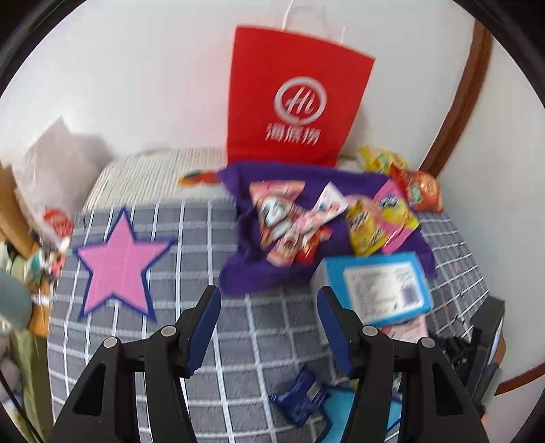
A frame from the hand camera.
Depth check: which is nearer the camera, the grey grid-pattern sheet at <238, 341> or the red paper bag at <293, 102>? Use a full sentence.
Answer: Comparing how far the grey grid-pattern sheet at <238, 341> and the red paper bag at <293, 102> are from the camera, the nearer is the grey grid-pattern sheet.
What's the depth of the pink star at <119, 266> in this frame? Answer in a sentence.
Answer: The distance between the camera and the pink star at <119, 266> comes out to 9.2 inches.
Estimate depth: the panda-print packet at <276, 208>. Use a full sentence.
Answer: The camera sees the panda-print packet at <276, 208> at a depth of 10.7 inches.
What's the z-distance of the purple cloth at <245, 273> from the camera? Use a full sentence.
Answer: The purple cloth at <245, 273> is at a depth of 9.1 inches.
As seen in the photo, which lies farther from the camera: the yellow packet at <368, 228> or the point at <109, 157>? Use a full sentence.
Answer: Measured from the camera, the farther of the yellow packet at <368, 228> and the point at <109, 157> is the point at <109, 157>.
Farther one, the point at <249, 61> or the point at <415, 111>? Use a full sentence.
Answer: Checking the point at <249, 61> against the point at <415, 111>, the farther from the camera turns out to be the point at <415, 111>.
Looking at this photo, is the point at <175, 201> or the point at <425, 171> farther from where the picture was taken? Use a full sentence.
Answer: From the camera's viewpoint, the farther of the point at <175, 201> and the point at <425, 171> is the point at <425, 171>.
